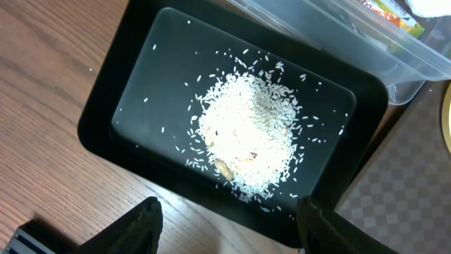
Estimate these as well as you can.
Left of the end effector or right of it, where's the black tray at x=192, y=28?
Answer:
I'm going with left.
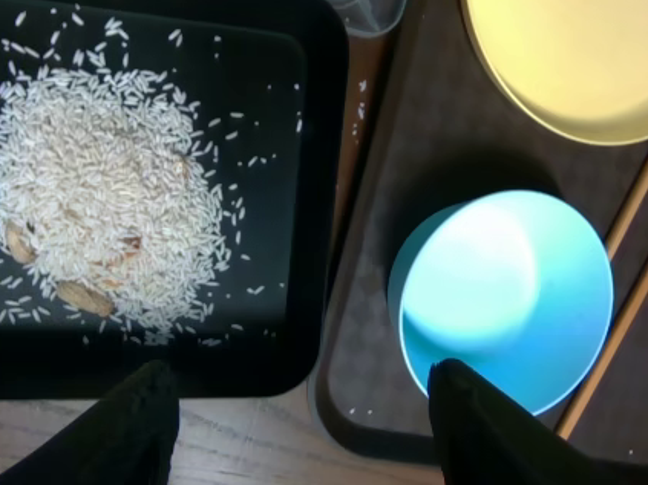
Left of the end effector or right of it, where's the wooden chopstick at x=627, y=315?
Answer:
I'm going with right.
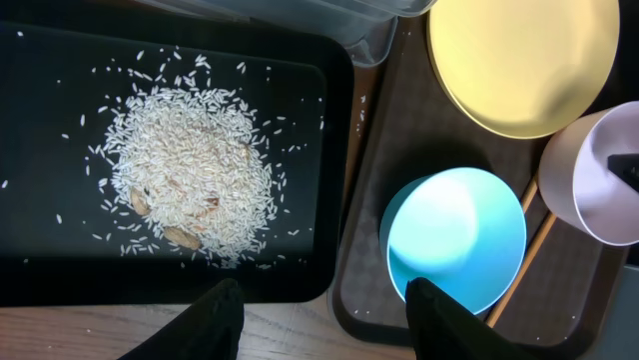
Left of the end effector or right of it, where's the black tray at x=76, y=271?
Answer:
I'm going with left.
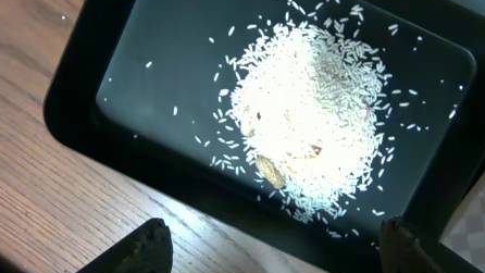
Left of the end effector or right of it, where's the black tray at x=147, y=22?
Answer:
I'm going with left.
